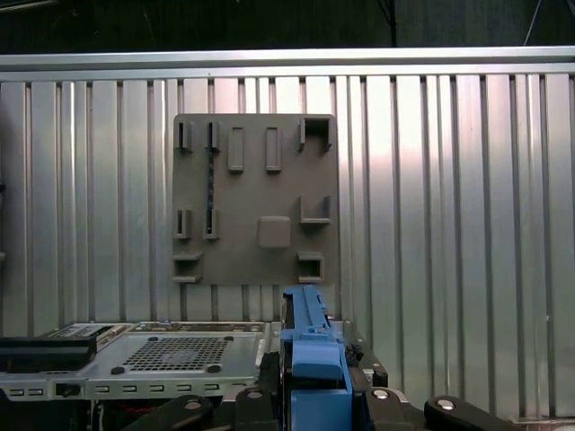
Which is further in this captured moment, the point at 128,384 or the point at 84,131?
the point at 84,131

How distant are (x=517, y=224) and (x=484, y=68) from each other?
0.208 metres

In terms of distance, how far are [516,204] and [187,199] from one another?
1.393 ft

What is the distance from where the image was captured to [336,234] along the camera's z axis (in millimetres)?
451

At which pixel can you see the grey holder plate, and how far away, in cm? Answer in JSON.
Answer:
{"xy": [255, 197], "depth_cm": 44.6}

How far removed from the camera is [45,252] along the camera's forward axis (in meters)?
0.451

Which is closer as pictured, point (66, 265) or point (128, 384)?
point (128, 384)

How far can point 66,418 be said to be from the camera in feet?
1.410

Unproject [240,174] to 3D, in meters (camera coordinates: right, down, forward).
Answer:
(-0.059, -0.056, 0.445)

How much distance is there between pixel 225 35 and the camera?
1.249m

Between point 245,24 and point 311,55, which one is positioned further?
point 245,24

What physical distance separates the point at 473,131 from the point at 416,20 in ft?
3.381

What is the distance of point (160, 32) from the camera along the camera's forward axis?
1250mm

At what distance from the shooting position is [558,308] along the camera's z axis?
459 millimetres

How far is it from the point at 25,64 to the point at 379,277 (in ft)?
1.743

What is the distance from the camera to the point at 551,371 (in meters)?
0.460

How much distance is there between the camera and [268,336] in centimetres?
39.7

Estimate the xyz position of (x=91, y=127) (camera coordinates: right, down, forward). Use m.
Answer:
(-0.253, -0.119, 0.454)
